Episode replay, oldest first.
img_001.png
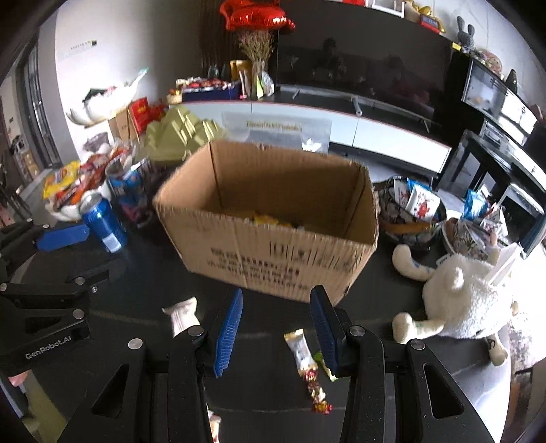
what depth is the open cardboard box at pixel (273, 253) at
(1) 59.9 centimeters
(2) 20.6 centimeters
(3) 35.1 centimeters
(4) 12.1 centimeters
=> 2
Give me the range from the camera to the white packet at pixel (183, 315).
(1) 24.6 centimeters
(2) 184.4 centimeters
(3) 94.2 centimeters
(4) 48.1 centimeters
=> 1
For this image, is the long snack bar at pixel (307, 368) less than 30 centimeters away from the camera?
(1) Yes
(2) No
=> 1
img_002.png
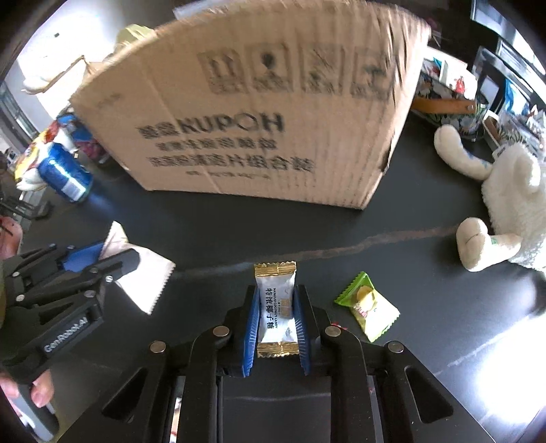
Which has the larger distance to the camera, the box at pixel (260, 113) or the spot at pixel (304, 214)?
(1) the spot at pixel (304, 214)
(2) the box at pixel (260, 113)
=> 1
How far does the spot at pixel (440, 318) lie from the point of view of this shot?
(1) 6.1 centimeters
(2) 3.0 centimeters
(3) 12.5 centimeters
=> 3
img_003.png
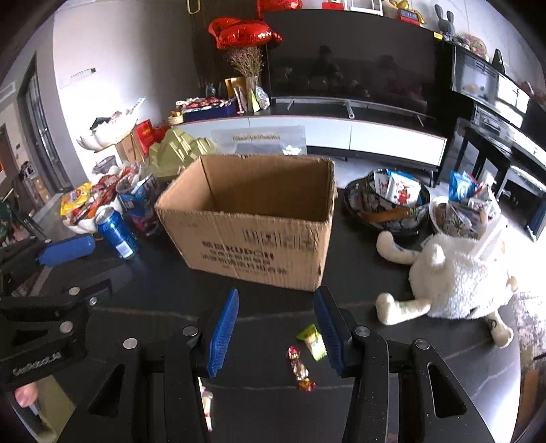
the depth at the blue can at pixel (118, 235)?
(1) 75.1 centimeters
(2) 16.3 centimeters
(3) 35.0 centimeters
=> 3
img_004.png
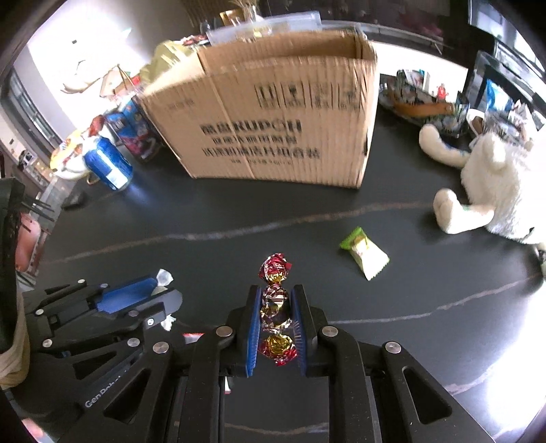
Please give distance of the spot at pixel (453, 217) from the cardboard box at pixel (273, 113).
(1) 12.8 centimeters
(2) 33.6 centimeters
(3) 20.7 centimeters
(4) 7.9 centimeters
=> 3
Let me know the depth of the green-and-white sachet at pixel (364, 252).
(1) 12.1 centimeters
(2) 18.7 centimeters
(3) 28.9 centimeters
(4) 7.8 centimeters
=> 2
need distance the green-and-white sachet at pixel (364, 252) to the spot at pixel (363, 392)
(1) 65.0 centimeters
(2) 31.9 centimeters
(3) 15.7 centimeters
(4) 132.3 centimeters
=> 3
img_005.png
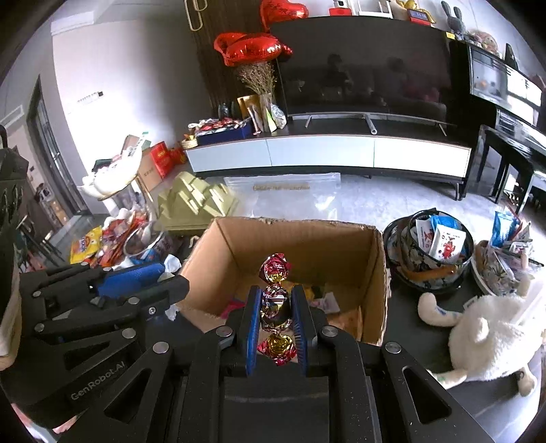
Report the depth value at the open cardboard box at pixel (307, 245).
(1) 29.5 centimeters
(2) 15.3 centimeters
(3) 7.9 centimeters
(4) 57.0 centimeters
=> 1
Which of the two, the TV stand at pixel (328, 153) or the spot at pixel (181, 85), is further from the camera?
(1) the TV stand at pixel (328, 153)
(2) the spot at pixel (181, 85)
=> 2
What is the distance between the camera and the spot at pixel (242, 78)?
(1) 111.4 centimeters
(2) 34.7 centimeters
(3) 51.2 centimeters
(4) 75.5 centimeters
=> 1
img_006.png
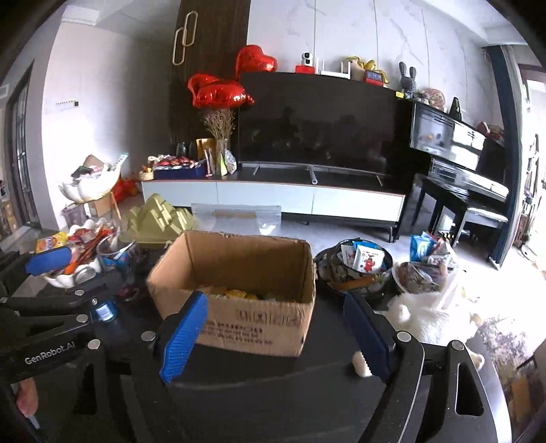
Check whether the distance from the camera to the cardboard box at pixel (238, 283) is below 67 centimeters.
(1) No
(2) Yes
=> 2
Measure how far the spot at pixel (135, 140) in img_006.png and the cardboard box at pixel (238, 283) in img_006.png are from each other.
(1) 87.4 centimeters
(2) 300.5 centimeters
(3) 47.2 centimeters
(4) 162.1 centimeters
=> 2
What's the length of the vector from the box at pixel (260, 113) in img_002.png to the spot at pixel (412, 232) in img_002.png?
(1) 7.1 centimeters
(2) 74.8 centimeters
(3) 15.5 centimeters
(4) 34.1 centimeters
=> 3
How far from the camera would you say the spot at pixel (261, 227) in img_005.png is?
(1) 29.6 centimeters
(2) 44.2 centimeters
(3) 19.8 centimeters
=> 1
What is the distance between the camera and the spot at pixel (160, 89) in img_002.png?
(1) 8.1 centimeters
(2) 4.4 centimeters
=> 1
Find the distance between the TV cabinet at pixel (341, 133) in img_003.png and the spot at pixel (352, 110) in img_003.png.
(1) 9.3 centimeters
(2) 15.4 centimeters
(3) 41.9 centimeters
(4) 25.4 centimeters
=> 4
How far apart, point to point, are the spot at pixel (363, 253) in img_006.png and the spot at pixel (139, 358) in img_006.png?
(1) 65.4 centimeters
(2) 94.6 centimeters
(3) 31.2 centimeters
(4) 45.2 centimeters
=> 4
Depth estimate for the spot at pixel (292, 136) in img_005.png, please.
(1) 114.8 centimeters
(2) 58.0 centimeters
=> 1
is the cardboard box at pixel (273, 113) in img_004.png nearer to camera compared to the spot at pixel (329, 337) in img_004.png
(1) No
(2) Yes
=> 1
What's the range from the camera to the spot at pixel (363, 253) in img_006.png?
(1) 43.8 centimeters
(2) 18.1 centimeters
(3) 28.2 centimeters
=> 1
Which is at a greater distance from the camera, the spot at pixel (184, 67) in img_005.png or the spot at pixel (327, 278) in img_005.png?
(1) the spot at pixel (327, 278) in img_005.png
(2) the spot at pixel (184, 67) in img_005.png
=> 2
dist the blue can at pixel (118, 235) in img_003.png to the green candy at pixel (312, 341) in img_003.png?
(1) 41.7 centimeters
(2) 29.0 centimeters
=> 1
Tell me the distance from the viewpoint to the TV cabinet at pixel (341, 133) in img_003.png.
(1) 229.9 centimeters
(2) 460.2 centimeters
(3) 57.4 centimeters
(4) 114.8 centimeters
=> 4
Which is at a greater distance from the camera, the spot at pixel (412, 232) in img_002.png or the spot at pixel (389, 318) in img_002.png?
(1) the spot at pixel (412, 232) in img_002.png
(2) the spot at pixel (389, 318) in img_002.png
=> 1
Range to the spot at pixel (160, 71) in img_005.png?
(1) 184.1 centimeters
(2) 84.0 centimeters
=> 1
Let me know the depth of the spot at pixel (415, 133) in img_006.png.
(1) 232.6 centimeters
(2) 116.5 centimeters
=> 2
